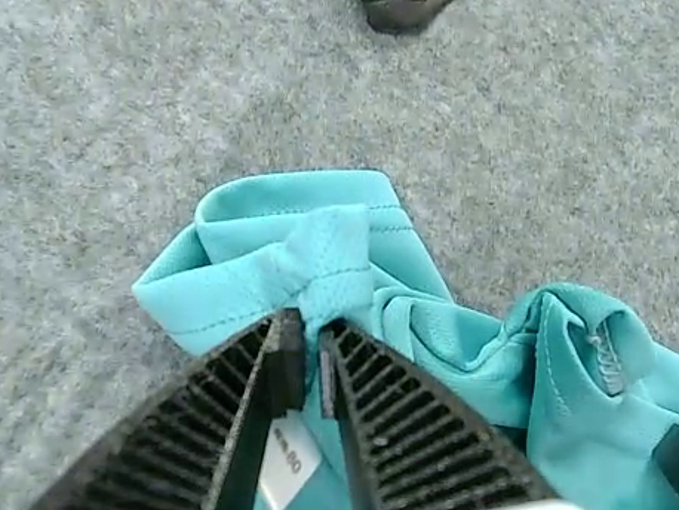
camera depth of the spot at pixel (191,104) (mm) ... 219
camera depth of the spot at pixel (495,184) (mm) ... 245
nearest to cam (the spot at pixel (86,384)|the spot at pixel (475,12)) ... spot at pixel (86,384)
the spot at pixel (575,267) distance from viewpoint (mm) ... 245
